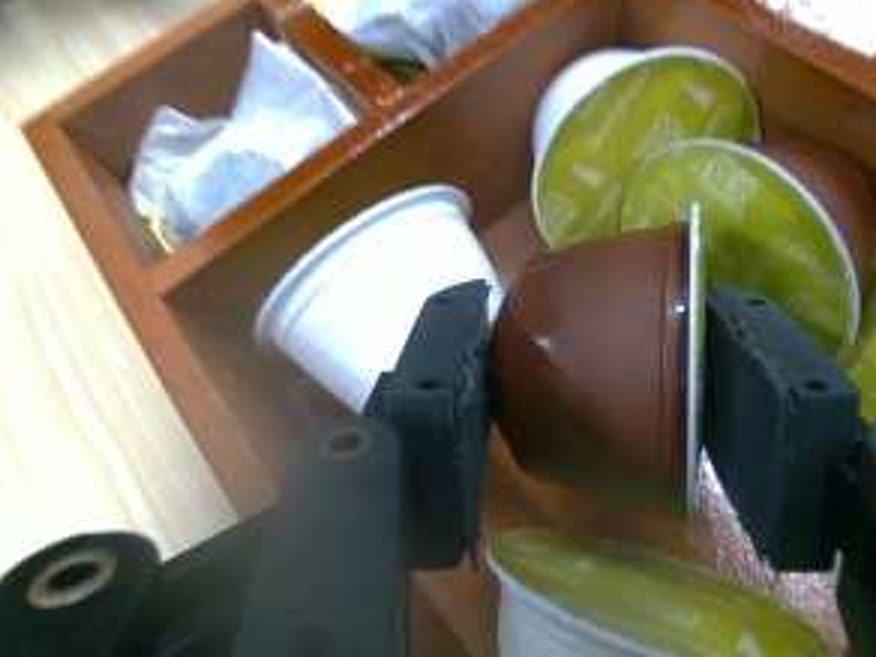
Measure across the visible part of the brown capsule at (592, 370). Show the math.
True size ≈ 2.8 cm
Endpoints: (493, 370), (685, 370)
Size in pixels = 685 - 493 = 192 px
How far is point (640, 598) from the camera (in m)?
0.090
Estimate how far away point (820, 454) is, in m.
0.071
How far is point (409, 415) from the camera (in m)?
0.072
